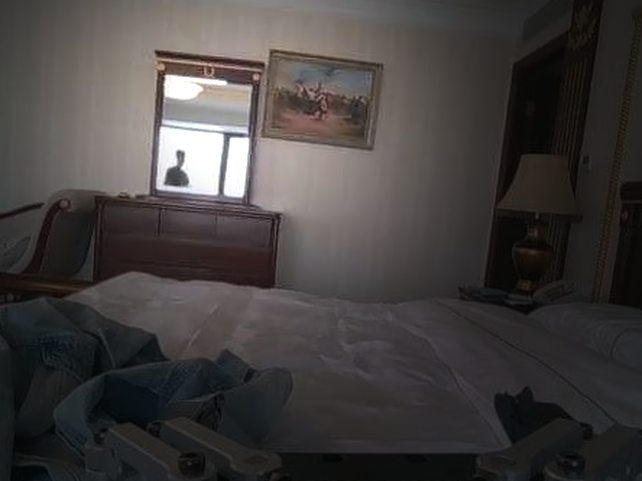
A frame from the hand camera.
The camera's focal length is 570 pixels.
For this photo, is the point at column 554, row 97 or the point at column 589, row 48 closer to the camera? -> point at column 589, row 48
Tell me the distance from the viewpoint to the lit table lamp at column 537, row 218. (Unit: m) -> 2.96
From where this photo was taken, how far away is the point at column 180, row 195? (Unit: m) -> 4.06
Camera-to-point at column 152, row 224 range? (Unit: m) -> 3.63
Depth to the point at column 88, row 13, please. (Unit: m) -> 3.95
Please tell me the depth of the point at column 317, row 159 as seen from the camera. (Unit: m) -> 4.13
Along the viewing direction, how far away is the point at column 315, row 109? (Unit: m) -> 4.10
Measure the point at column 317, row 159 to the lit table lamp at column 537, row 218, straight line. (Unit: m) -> 1.72
